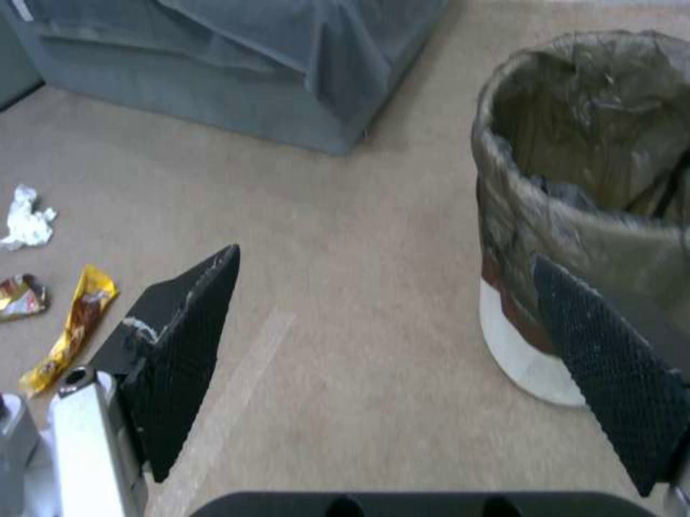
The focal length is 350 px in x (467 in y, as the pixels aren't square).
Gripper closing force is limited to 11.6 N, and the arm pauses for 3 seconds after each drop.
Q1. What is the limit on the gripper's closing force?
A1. 11.6 N

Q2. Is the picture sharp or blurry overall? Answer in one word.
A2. Blurry

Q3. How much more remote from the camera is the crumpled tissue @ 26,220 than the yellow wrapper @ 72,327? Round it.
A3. 23 centimetres

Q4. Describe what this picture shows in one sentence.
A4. A gripper with two dark fingers is held over a beige floor, with a lined bin on the right, a few bits of litter on the left and a large grey fabric-covered object at the back.

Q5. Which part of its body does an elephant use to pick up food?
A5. Its trunk

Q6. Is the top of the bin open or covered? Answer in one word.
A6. Open

